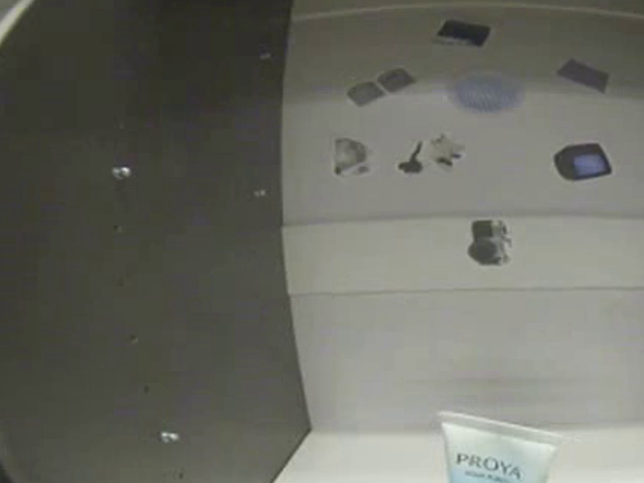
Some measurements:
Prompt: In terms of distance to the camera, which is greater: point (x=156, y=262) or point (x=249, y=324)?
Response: Point (x=249, y=324).

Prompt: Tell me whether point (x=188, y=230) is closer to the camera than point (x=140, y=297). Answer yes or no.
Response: No.

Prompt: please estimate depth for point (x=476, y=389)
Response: 16.3in.

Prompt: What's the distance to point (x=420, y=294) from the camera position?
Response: 16.8in.

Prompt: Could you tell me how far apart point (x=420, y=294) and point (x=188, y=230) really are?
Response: 8.6in.

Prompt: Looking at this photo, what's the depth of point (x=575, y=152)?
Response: 15.6in.

